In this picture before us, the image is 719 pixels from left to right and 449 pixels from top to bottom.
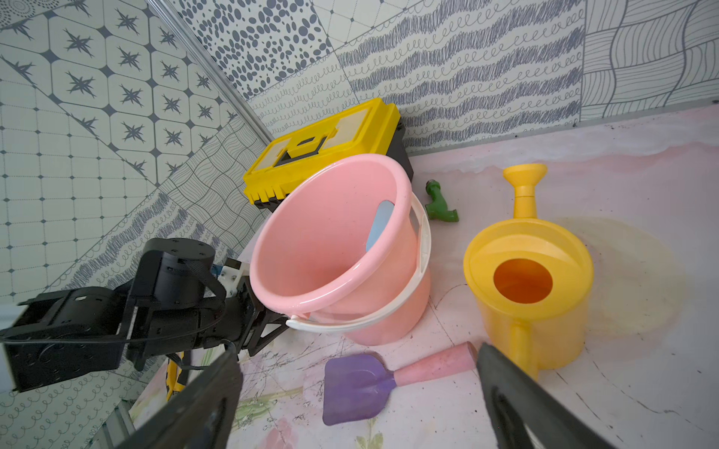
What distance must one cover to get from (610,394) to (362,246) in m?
0.323

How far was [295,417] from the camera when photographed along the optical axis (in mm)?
359

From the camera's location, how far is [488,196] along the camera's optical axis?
1.417 ft

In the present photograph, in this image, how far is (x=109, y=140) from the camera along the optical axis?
56.4 cm

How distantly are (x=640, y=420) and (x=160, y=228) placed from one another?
0.861 m

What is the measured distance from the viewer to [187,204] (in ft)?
2.249

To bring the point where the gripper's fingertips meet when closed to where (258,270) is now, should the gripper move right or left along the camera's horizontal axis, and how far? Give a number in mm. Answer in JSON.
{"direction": "left", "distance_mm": 118}

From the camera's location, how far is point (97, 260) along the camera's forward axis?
0.548 m

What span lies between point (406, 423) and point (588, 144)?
0.467m

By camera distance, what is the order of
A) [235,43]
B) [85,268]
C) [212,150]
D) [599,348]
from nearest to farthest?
[599,348]
[85,268]
[235,43]
[212,150]

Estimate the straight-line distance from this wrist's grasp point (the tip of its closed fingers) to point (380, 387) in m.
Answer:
0.274

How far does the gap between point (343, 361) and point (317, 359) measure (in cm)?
6.4

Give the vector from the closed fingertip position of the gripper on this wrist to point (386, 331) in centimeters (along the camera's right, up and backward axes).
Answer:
(3.7, -7.9, -21.7)

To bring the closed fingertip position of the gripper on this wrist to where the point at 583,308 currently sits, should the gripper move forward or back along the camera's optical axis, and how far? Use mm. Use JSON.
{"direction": "forward", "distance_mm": 96}

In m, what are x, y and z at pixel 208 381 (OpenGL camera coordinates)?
(-0.045, -0.046, -0.077)

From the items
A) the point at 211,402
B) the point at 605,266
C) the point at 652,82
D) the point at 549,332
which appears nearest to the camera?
the point at 211,402

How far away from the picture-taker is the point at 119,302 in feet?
0.910

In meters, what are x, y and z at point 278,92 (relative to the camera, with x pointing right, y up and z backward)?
(-0.217, 0.331, -0.704)

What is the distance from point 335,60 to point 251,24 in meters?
0.220

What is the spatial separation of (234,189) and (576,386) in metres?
0.842

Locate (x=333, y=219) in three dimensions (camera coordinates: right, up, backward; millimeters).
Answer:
(-36, 0, -412)

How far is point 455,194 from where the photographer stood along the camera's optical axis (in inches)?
18.59

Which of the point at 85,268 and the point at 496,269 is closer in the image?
the point at 496,269

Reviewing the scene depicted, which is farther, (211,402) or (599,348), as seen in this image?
(599,348)

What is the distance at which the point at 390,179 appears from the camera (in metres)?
0.309

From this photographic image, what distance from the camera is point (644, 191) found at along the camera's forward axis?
0.318 metres

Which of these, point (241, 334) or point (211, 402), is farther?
point (241, 334)
